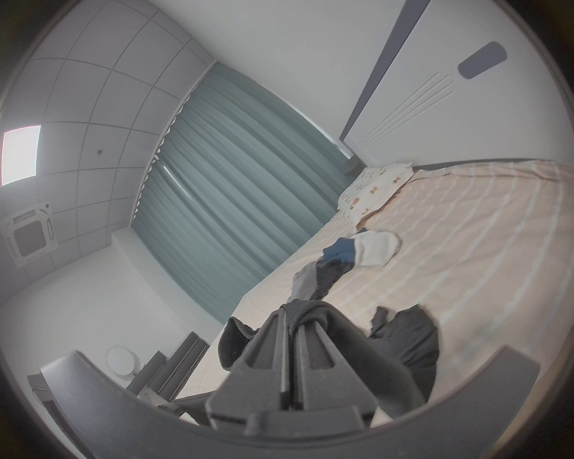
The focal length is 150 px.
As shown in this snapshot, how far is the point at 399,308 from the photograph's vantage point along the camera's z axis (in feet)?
0.892

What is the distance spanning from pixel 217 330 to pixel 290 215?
2.507m

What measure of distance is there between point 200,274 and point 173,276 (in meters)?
0.750

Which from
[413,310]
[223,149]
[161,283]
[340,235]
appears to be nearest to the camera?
[413,310]

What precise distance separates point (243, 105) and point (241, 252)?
6.097 feet

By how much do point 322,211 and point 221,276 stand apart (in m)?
1.725

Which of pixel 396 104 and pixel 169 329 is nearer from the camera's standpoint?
pixel 396 104

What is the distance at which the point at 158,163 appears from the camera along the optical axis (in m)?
1.878

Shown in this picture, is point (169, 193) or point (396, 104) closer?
point (396, 104)

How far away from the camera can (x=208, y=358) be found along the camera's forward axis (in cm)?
88.7

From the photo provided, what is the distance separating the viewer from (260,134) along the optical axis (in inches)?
61.90

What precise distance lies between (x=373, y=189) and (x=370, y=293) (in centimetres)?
54.9

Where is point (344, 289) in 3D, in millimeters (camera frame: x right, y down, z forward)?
(203, 207, 497)

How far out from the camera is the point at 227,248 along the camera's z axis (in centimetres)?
202.8

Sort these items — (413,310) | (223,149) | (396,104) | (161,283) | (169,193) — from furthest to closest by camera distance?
(161,283) > (169,193) > (223,149) > (396,104) > (413,310)

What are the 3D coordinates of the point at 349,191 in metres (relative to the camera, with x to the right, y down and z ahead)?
(0.480, -0.290, 1.117)

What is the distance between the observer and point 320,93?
79.3 centimetres

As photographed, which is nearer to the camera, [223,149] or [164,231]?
[223,149]

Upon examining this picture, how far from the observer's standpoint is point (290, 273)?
3.643 feet

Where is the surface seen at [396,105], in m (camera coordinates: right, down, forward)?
(0.411, -0.461, 0.401)

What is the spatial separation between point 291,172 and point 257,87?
3.762 ft

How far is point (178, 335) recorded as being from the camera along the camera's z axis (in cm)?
207.4

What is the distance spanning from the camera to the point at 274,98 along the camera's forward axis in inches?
56.41
